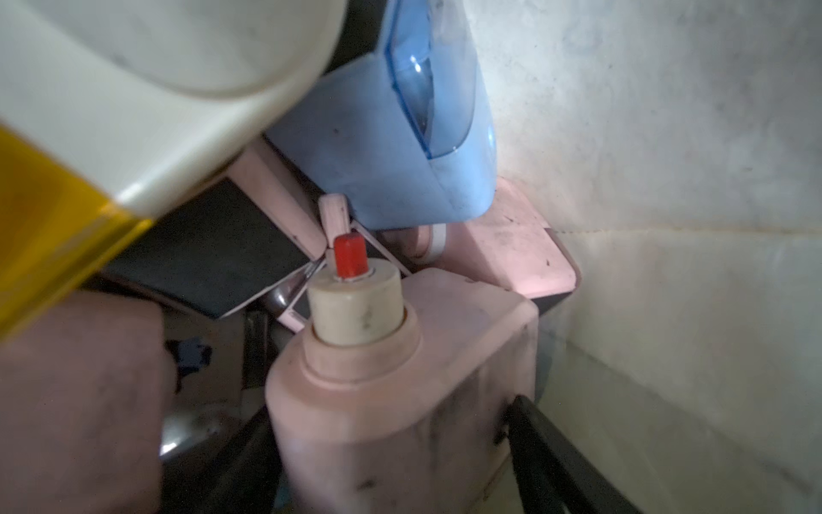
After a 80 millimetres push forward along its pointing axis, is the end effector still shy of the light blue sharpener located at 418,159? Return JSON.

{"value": false}

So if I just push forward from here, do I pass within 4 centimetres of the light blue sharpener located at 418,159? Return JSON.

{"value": false}

